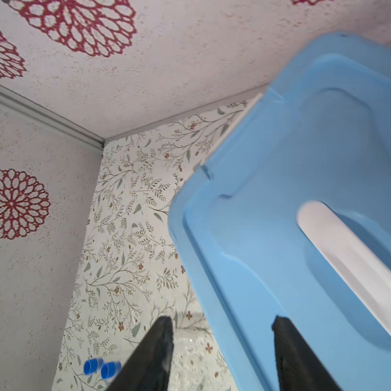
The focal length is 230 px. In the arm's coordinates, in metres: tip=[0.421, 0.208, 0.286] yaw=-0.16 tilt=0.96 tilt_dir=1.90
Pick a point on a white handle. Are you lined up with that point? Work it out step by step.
White handle: pixel (377, 291)
Spot straight below the gripper: (289, 311)
Offset right in the image ~ 0.056 m
Offset up in the image ~ 0.013 m
Image right, in the arm's axes = (cos(yaw), sin(yaw)) = (cos(-0.16), sin(-0.16)) = (0.987, -0.159)
Image up, in the arm's axes = (-sin(yaw), cos(yaw)) = (0.159, 0.987)
Move = offset right * image right + offset up * image up = 0.056 * (0.987, -0.159) + 0.013 * (0.159, 0.987) = (0.057, 0.004) m
New position = tip + move = (0.421, 0.208) + (0.057, 0.004) = (0.478, 0.212) m
Length of the move = sqrt(0.057**2 + 0.004**2) = 0.057 m
Lined up (within 0.02 m)? 0.057 >= 0.02, so no
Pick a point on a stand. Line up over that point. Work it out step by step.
Stand: pixel (194, 358)
Spot straight below the gripper: (289, 311)
Offset right in the image ~ -0.232 m
Offset up in the image ~ -0.092 m
Image right, in the arm's axes = (cos(yaw), sin(yaw)) = (cos(-0.16), sin(-0.16)) = (0.987, -0.159)
Image up, in the arm's axes = (-sin(yaw), cos(yaw)) = (0.159, 0.987)
Move = offset right * image right + offset up * image up = -0.232 * (0.987, -0.159) + (-0.092) * (0.159, 0.987) = (-0.244, -0.054) m
New position = tip + move = (0.421, 0.208) + (-0.244, -0.054) = (0.177, 0.154) m
Length of the move = sqrt((-0.244)**2 + (-0.054)**2) = 0.250 m
Lined up to begin with (within 0.02 m)? 0.250 >= 0.02, so no
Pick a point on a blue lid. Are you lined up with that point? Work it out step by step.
Blue lid: pixel (359, 170)
Spot straight below the gripper: (289, 311)
Offset right in the image ~ 0.059 m
Offset up in the image ~ 0.087 m
Image right, in the arm's axes = (cos(yaw), sin(yaw)) = (cos(-0.16), sin(-0.16)) = (0.987, -0.159)
Image up, in the arm's axes = (-sin(yaw), cos(yaw)) = (0.159, 0.987)
Move = offset right * image right + offset up * image up = 0.059 * (0.987, -0.159) + 0.087 * (0.159, 0.987) = (0.072, 0.076) m
New position = tip + move = (0.421, 0.208) + (0.072, 0.076) = (0.493, 0.284) m
Length of the move = sqrt(0.072**2 + 0.076**2) = 0.105 m
Lined up (within 0.02 m)? 0.105 >= 0.02, so no
